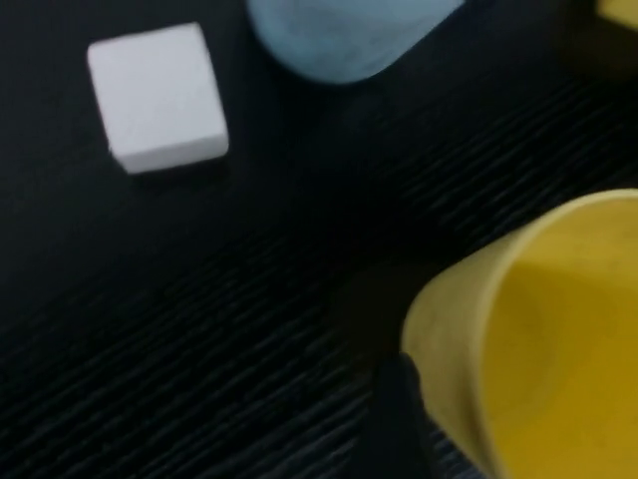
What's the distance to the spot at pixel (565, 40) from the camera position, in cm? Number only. 25.1
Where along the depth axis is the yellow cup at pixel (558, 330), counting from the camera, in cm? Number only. 21.1
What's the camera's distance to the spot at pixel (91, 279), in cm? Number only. 21.5
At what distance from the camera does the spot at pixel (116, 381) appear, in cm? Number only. 20.6
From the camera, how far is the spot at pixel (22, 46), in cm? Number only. 22.7
